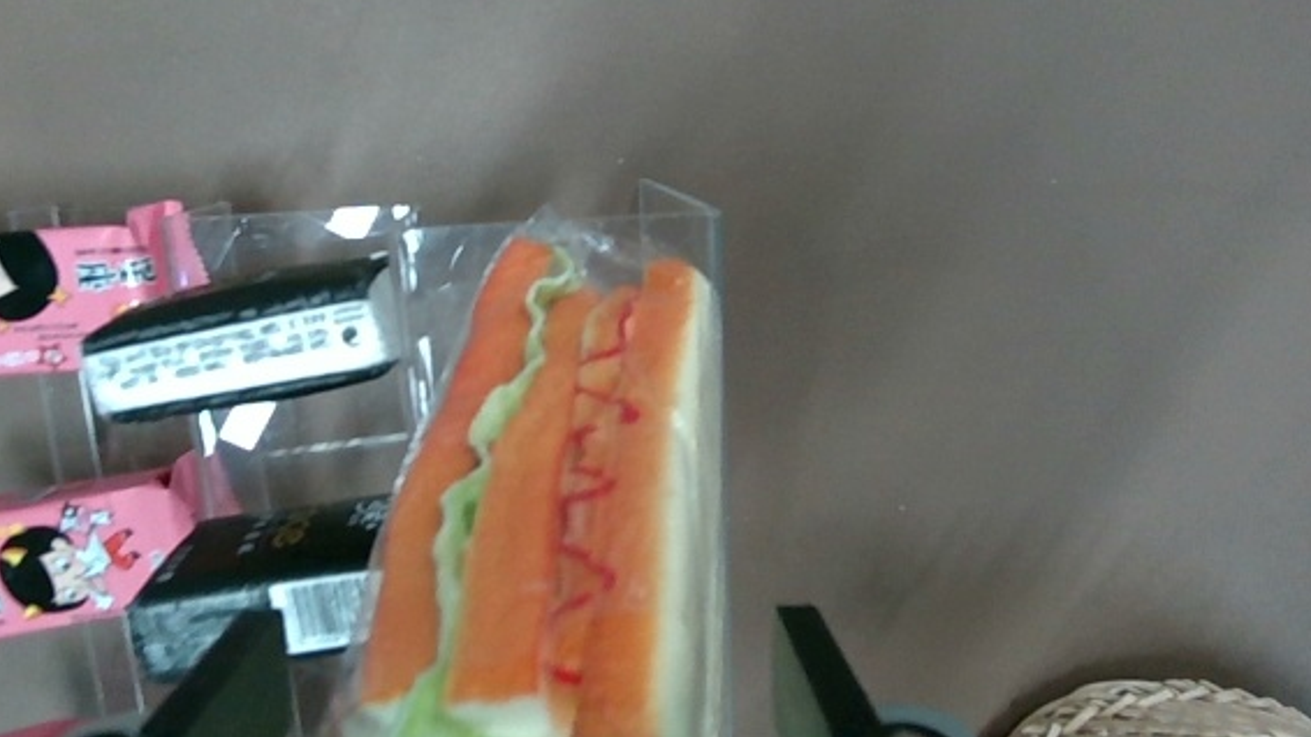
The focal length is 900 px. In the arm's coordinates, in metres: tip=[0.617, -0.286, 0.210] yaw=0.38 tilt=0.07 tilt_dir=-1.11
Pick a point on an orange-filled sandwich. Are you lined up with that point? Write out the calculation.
Orange-filled sandwich: pixel (547, 522)
Where the gripper would land: (537, 620)
Offset right in the picture ≈ 0.003 m
Offset up in the picture ≈ 0.025 m
Picture right, in the arm's axes = (cos(yaw), sin(yaw)) = (cos(0.38), sin(0.38)) = (0.929, 0.371)
Picture up, in the arm's axes = (-sin(yaw), cos(yaw)) = (-0.371, 0.929)
Move = offset right × picture right + offset up × picture up = 0.003 × (0.929, 0.371) + 0.025 × (-0.371, 0.929) = (-0.006, 0.024) m
Goal = tip + move = (0.617, -0.286) + (-0.006, 0.024) = (0.611, -0.262) m
Length of the move = √((-0.006)² + 0.024²) = 0.025 m
Lined up (within 0.02 m)? 0.025 ≥ 0.02, so no
